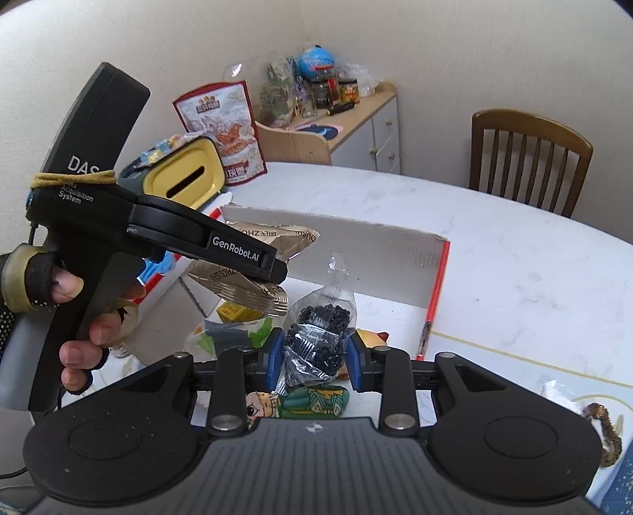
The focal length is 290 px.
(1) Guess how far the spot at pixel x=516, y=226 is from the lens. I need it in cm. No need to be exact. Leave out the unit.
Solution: 39
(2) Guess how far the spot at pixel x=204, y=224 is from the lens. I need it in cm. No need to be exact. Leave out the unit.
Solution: 13
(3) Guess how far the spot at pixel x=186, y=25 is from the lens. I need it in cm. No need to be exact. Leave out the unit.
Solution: 53
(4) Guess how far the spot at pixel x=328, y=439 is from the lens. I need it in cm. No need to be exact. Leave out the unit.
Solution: 5
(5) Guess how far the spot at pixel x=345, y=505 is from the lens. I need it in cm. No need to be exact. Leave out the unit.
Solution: 4
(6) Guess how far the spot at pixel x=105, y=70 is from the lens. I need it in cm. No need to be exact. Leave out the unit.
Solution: 9
